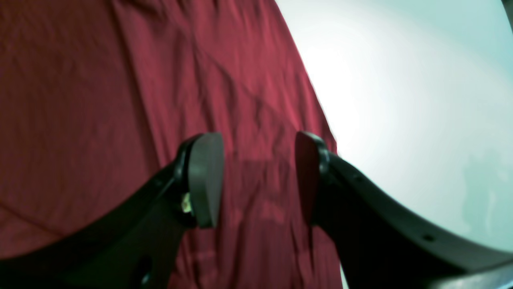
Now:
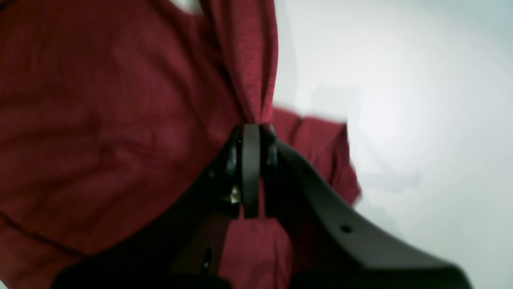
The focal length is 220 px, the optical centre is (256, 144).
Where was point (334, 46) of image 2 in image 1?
[321, 13]
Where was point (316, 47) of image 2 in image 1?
[311, 13]
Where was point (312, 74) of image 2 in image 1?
[313, 29]
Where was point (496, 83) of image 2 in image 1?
[416, 33]
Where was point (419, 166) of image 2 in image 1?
[392, 81]
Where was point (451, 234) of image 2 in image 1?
[423, 121]
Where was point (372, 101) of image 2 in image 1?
[353, 44]
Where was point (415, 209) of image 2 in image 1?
[399, 107]
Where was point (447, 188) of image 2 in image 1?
[411, 93]
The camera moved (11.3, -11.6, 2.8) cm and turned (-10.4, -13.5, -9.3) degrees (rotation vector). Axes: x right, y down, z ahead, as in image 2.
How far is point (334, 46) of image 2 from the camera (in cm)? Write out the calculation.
In image 1: (321, 13)
Lens distortion: small
Without the rotation = (321, 13) rotated by (10.4, 13.5, 9.3) degrees = (430, -50)
Disparity in x = 430 − 334 = 96 px
Pixels from centre = 430 − 256 = 174 px
Depth = (focal length × move right − pixels from centre × move ahead) / disparity = (220 × 11.3 − 174 × 2.8) / 96 = (2486 − 487.2) / 96 = 1998.8 / 96 = 20.8 cm
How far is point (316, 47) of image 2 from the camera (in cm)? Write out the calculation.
In image 1: (311, 13)
Lens distortion: small
Without the rotation = (311, 13) rotated by (10.4, 13.5, 9.3) degrees = (415, -50)
Disparity in x = 415 − 316 = 99 px
Pixels from centre = 415 − 256 = 159 px
Depth = (focal length × move right − pixels from centre × move ahead) / disparity = (220 × 11.3 − 159 × 2.8) / 99 = (2486 − 445.2) / 99 = 2040.8 / 99 = 20.6 cm
